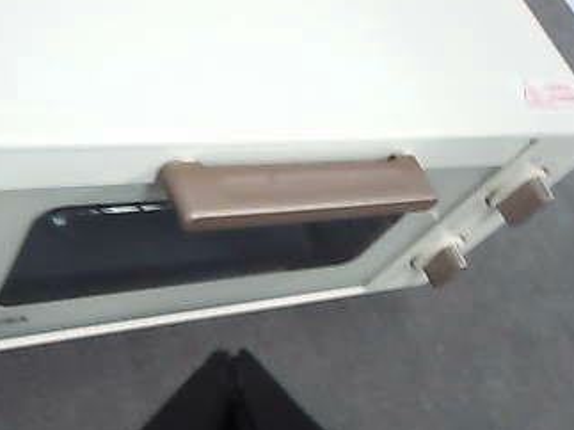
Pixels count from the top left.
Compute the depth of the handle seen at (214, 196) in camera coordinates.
Approx. 31.2 centimetres
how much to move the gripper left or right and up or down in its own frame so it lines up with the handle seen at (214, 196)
Left 0.7 centimetres and down 3.2 centimetres
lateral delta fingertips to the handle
Left 0.7 centimetres
